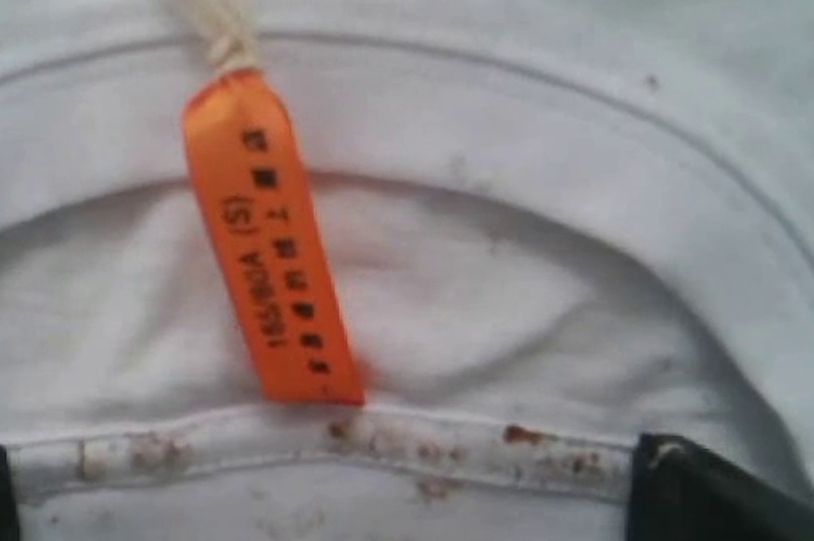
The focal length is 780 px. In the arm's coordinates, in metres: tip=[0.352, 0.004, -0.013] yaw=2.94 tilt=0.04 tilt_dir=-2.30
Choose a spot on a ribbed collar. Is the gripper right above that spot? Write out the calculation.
Ribbed collar: pixel (332, 487)
Going straight down, the gripper lands at: (321, 494)
Gap right in the picture ≈ 0.002 m
Gap up in the picture ≈ 0.000 m
Picture right, in the arm's axes = (cos(yaw), sin(yaw)) = (cos(2.94), sin(2.94)) = (-0.980, 0.200)
Picture up, in the arm's axes = (-sin(yaw), cos(yaw)) = (-0.200, -0.980)
Move = gap right · picture right + gap up · picture up = 0.002 · (-0.980, 0.200) + 0.000 · (-0.200, -0.980) = (-0.002, 0.000) m
New position = tip + move = (0.352, 0.004) + (-0.002, 0.000) = (0.350, 0.004) m
Length of the move = √((-0.002)² + 0.000²) = 0.002 m
Lined up (within 0.02 m)? 0.002 < 0.02, so yes
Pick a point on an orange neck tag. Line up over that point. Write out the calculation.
Orange neck tag: pixel (271, 237)
Going straight down, the gripper lands at: (321, 494)
Gap right in the picture ≈ -0.007 m
Gap up in the picture ≈ 0.044 m
Picture right, in the arm's axes = (cos(yaw), sin(yaw)) = (cos(2.94), sin(2.94)) = (-0.980, 0.200)
Picture up, in the arm's axes = (-sin(yaw), cos(yaw)) = (-0.200, -0.980)
Move = gap right · picture right + gap up · picture up = -0.007 · (-0.980, 0.200) + 0.044 · (-0.200, -0.980) = (-0.002, -0.045) m
New position = tip + move = (0.352, 0.004) + (-0.002, -0.045) = (0.350, -0.041) m
Length of the move = √((-0.002)² + (-0.045)²) = 0.045 m
Lined up already (within 0.02 m)? 0.045 ≥ 0.02, so no
